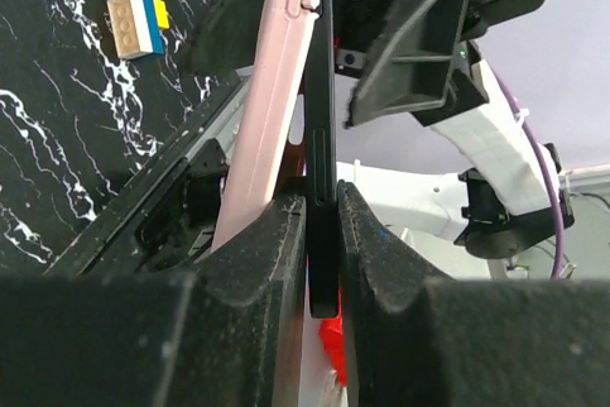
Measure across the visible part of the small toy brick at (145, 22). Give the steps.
Real span ≈ 6.3 cm
Edges: (113, 29), (167, 19)
Span in pixels = sqrt((167 - 113)^2 + (29 - 19)^2) = 55 px
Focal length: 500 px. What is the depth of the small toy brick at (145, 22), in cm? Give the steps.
Depth = focal length * real span / span in pixels = 500 * 6.3 / 55 = 57.3 cm
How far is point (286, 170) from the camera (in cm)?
13.4
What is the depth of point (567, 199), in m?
0.50
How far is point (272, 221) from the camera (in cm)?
10.6
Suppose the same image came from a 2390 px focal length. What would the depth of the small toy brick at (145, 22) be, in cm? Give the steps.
Depth = focal length * real span / span in pixels = 2390 * 6.3 / 55 = 273.8 cm
